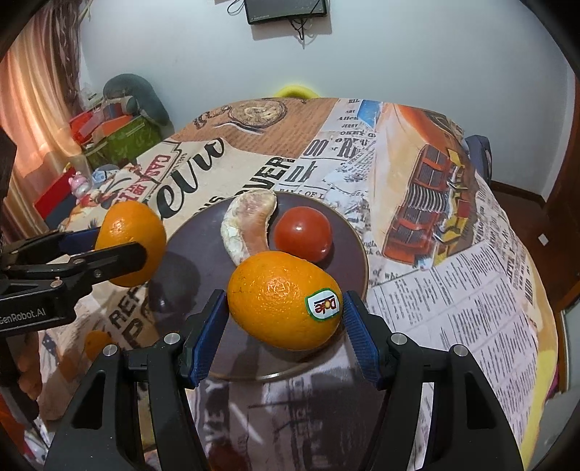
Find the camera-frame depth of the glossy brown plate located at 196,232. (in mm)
Approximately 228 millimetres.
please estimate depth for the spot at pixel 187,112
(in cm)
Estimated at 122.0 centimetres.
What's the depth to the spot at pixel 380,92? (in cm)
Around 92.2 centimetres.
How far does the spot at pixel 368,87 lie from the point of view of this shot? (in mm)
It's roughly 924 millimetres from the lens.
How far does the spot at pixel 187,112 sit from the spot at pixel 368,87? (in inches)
Estimated: 44.3 inches.
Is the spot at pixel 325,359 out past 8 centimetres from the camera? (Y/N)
Y
